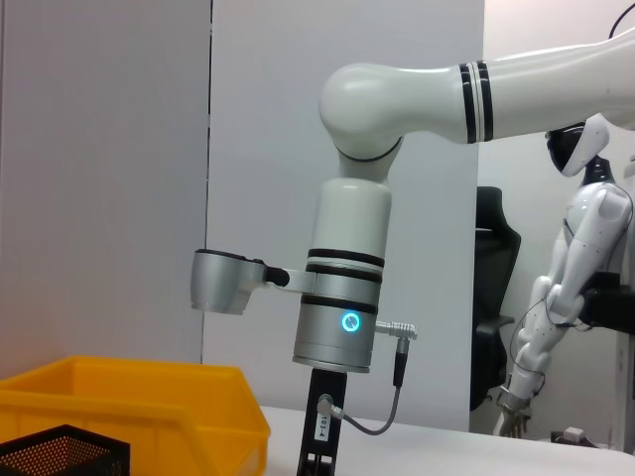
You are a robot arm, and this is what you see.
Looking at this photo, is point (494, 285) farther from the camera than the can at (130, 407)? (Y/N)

Y

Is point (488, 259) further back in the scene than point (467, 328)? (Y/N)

Y

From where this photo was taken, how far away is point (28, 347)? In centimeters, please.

58.4 centimetres

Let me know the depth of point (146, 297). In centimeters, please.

77.9 centimetres

